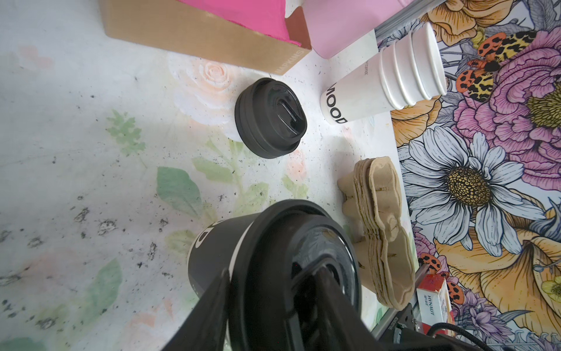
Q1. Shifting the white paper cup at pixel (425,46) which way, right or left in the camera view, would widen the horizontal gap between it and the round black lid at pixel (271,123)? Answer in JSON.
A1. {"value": "right"}

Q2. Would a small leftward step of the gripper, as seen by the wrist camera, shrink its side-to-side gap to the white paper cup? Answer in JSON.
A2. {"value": "no"}

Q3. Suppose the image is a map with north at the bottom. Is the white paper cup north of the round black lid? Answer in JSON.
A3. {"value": "no"}

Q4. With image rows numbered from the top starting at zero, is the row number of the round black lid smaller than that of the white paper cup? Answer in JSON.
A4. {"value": "no"}

